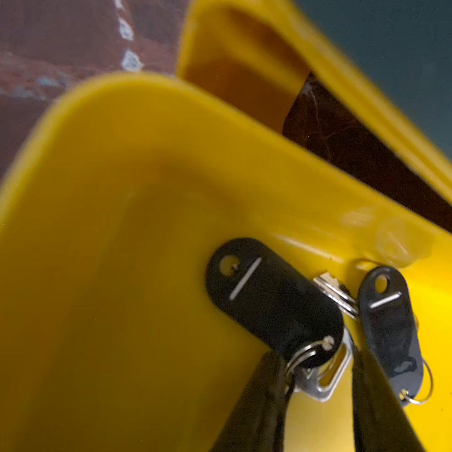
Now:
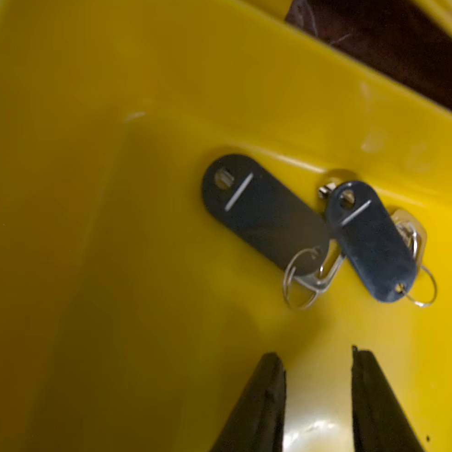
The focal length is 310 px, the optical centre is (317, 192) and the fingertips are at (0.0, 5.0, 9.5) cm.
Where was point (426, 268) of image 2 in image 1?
[425, 362]
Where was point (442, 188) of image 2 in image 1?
[437, 277]
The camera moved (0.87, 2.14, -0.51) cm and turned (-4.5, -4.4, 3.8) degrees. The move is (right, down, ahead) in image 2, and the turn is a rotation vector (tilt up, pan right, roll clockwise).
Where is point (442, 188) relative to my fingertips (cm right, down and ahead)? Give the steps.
Match in image 1: (437, 277)
Lens distortion: small, but non-square pixels can throw off triangulation
Depth ~ 12.3 cm
Right of the camera = (x - centre x) * depth / focal length = (442 - 317) * 12.3 / 310 = 5.0 cm
Down from the camera = (y - centre y) * depth / focal length = (188 - 192) * 12.3 / 310 = -0.2 cm
From the fingertips = (right, down, depth) - fingertips = (5.0, -0.2, 12.3) - (0.0, 5.0, 9.5) = (5.0, -5.2, 2.8) cm
If I closed now, would that point be between the fingertips? no
